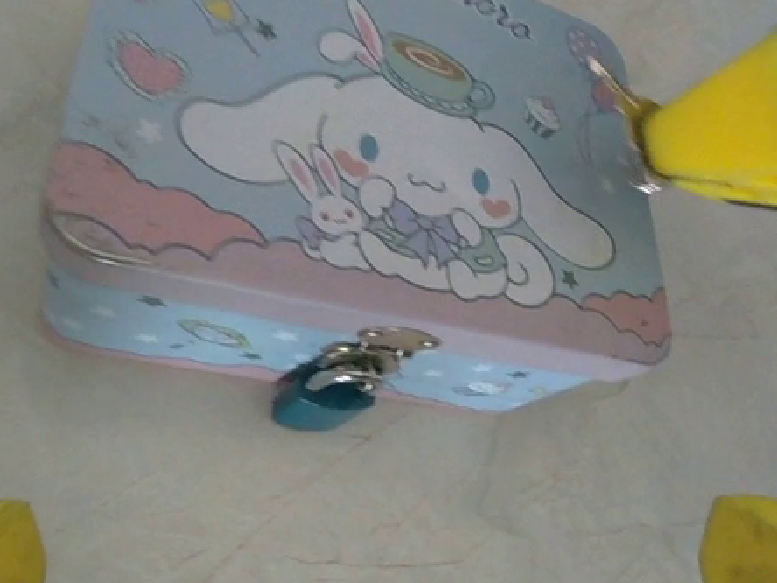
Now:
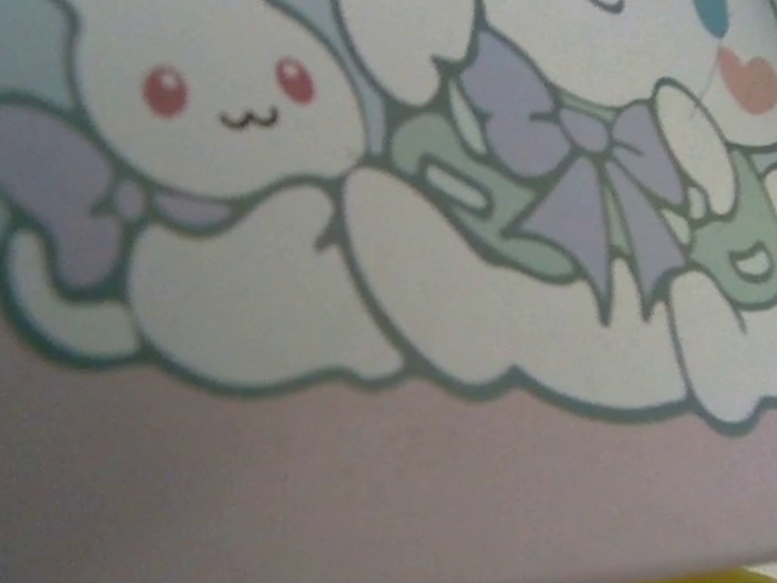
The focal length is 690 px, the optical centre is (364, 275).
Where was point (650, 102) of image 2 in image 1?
[449, 215]
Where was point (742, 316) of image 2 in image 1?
[476, 274]
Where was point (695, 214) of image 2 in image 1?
[462, 245]
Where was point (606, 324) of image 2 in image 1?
[425, 268]
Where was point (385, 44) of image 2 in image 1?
[373, 201]
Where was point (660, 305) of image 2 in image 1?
[444, 266]
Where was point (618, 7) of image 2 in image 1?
[442, 189]
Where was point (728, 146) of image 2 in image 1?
[481, 227]
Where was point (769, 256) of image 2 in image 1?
[492, 259]
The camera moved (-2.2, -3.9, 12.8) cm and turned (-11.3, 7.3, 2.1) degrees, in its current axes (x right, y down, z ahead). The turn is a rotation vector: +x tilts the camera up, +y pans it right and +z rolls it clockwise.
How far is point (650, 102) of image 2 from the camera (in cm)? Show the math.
In image 1: (449, 215)
Lens distortion: small
Without the rotation = (449, 215) rotated by (11.3, -7.3, -2.1) degrees = (357, 73)
Parallax in x = 357 - 650 = -293 px
Pixels from centre = 357 - 364 = -7 px
Depth = (focal length * move right - pixels from centre * move ahead) / parallax = (690 * (-2.2) - (-7) * 12.8) / (-293) = (-1518 - (-89.6)) / (-293) = -1428.4 / (-293) = 4.9 cm
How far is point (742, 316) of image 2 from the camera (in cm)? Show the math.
In image 1: (476, 274)
Lens distortion: small
Without the rotation = (476, 274) rotated by (11.3, -7.3, -2.1) degrees = (386, 134)
Parallax in x = 386 - 742 = -356 px
Pixels from centre = 386 - 364 = 22 px
Depth = (focal length * move right - pixels from centre * move ahead) / parallax = (690 * (-2.2) - 22 * 12.8) / (-356) = (-1518 - 281.6) / (-356) = -1799.6 / (-356) = 5.1 cm
